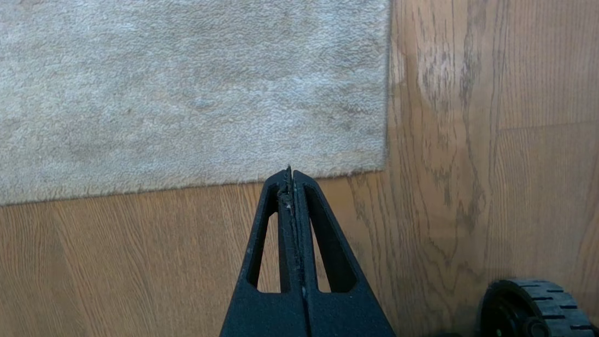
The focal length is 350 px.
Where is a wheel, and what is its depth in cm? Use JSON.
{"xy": [532, 315], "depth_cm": 44.5}
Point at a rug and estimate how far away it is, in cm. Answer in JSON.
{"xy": [95, 97], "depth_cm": 47.4}
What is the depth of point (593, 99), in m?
0.454
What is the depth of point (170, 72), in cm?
46.0
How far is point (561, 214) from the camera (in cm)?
50.0
